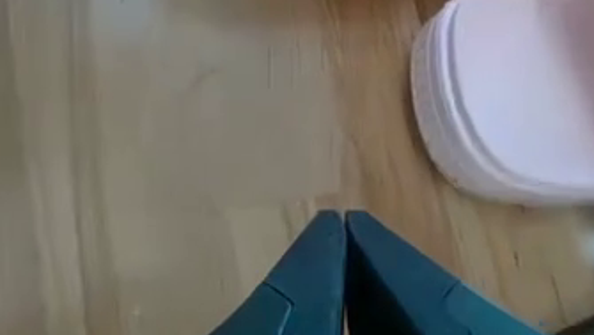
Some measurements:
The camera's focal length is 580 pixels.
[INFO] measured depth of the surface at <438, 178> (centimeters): 20.5
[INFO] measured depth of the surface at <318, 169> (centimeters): 19.0
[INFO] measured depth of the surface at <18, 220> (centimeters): 15.4
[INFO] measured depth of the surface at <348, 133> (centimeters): 19.8
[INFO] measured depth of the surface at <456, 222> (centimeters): 20.2
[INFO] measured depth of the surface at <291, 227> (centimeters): 18.1
